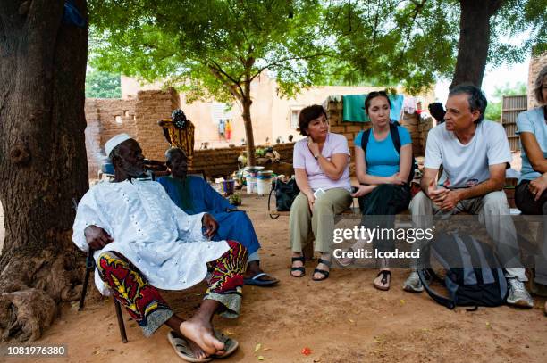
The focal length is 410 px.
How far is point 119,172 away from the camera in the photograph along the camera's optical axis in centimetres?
296

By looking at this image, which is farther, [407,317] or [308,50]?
[308,50]

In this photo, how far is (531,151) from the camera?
10.3ft

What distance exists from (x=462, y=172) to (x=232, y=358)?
7.35 ft

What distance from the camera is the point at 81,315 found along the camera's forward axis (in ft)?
10.2

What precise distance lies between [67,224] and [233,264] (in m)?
1.67

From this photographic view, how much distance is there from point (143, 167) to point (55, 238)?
1.06 metres

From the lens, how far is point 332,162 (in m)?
3.77

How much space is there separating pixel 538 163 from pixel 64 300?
12.5 feet

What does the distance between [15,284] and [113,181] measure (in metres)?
1.08

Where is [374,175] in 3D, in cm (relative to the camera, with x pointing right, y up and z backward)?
(93, 6, -378)

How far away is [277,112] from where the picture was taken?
75.0 ft

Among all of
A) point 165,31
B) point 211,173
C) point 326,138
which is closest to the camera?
point 326,138

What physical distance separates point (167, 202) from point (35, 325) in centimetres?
120

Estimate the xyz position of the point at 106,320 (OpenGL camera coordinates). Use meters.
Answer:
(-1.21, -1.01, -2.98)

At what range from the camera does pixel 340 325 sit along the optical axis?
8.91 ft

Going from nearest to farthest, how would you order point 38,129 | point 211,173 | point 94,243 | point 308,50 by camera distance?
1. point 94,243
2. point 38,129
3. point 308,50
4. point 211,173

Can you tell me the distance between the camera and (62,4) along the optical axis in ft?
10.7

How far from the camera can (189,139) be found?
17.1 feet

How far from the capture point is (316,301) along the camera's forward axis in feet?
10.2

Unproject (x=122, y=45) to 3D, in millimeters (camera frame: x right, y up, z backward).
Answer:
(-3043, 2745, -8289)

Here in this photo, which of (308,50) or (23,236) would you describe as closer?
(23,236)

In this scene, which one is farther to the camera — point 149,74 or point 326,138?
point 149,74
